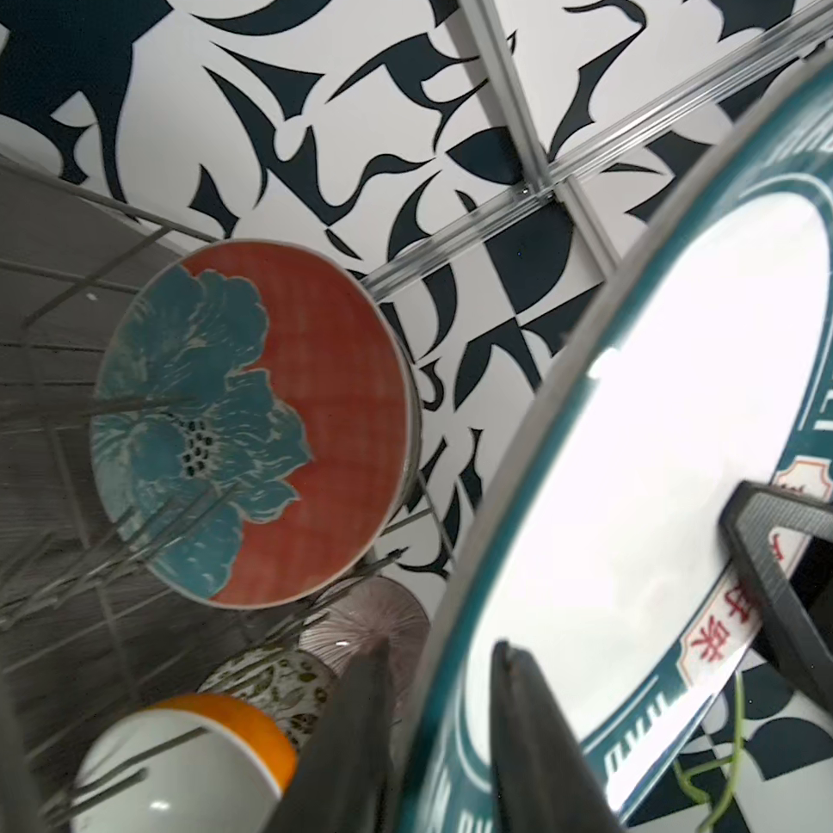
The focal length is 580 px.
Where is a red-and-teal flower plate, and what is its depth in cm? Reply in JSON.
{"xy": [252, 426], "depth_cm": 37.7}
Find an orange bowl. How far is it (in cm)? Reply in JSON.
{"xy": [170, 792], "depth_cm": 28.9}
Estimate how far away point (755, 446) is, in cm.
19.4
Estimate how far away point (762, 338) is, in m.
0.161
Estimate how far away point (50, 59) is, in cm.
46.9
